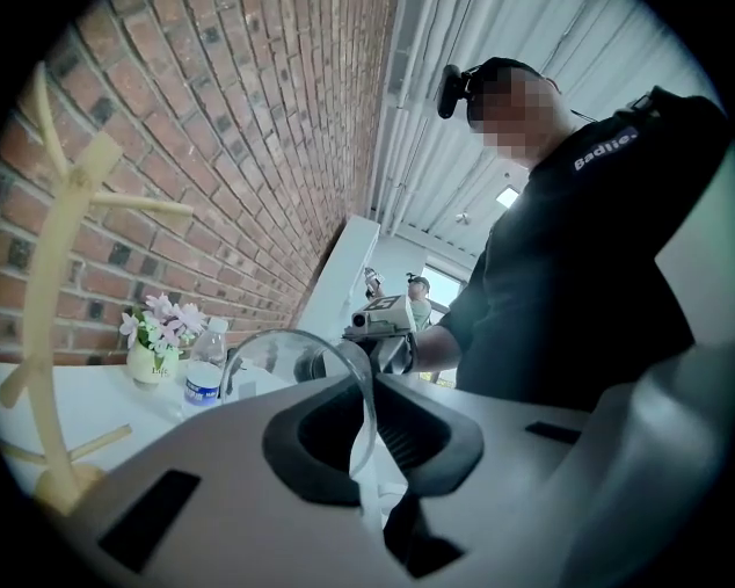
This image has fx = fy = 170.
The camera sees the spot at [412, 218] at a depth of 265.7 centimeters.
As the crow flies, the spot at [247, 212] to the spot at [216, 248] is 15.2 centimeters.
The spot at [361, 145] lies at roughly 102.1 centimeters from the camera.
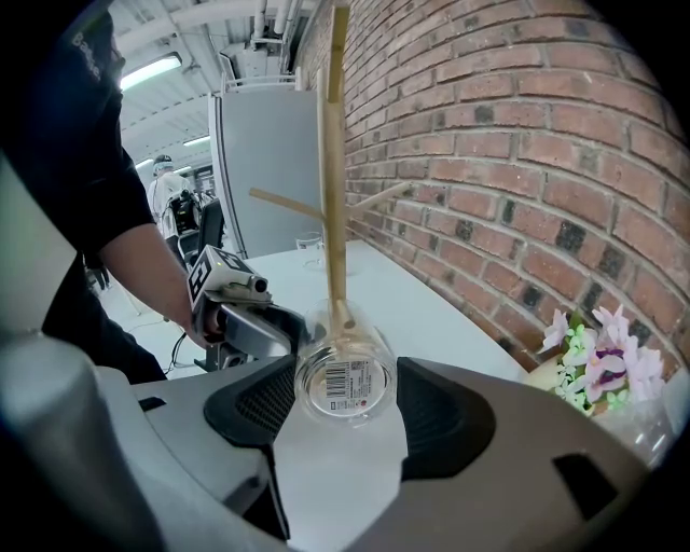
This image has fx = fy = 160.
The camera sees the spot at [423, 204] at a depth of 37.3 centimeters.
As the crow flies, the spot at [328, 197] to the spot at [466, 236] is 31.3 centimeters.
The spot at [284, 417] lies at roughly 7.2 centimeters from the camera.
